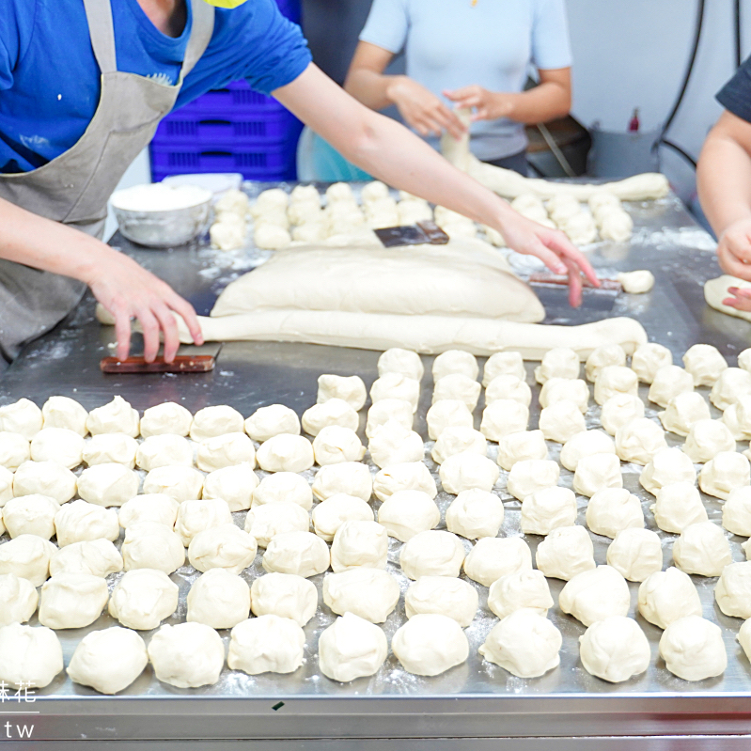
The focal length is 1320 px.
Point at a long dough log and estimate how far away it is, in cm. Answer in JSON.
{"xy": [413, 333], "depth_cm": 182.1}
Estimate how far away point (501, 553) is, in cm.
138.4
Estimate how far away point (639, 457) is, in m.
1.562
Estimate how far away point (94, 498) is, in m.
1.483
